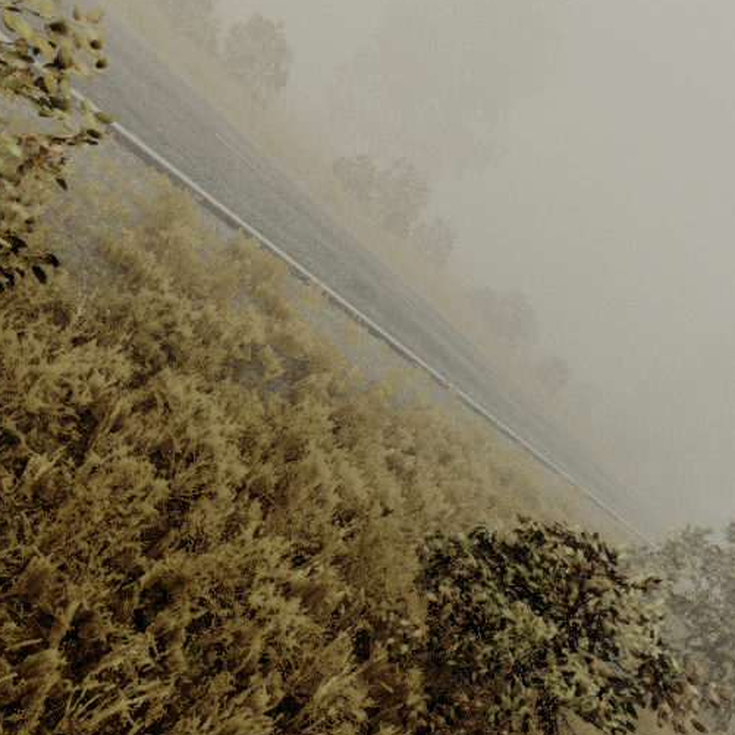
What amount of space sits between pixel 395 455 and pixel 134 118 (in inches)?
263

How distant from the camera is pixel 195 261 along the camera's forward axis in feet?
15.7

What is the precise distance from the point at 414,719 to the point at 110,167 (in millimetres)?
6676

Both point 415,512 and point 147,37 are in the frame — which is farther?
point 147,37

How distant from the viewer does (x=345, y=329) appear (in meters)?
8.97

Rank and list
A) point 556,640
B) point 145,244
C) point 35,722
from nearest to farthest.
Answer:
point 35,722, point 556,640, point 145,244

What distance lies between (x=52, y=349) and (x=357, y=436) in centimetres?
350

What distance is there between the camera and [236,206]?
8.28 metres

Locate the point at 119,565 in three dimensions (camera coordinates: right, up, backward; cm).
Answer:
(-157, -124, -300)

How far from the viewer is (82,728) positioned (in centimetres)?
229

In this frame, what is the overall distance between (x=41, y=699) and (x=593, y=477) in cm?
2121

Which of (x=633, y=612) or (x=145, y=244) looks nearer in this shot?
(x=633, y=612)

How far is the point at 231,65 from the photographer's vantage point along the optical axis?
18.3m

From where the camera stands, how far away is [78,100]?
6248 mm

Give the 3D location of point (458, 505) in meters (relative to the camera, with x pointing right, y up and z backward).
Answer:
(1.29, -1.94, -6.81)

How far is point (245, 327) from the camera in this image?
17.7 feet

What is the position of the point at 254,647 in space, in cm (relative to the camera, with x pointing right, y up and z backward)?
(-71, -174, -301)

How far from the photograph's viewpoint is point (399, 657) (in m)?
4.16

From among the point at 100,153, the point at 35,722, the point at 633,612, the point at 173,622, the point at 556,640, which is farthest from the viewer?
the point at 100,153

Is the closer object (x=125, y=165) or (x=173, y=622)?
(x=173, y=622)
